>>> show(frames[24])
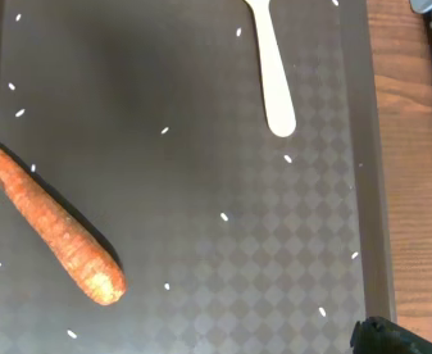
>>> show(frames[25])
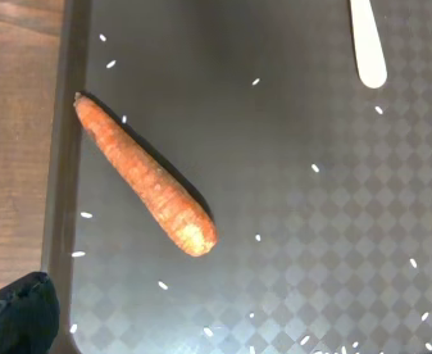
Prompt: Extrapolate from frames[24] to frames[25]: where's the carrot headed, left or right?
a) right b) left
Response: a)

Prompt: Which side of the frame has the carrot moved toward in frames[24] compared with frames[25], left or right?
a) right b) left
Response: b)

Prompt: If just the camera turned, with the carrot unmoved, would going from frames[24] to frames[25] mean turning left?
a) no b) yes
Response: b)

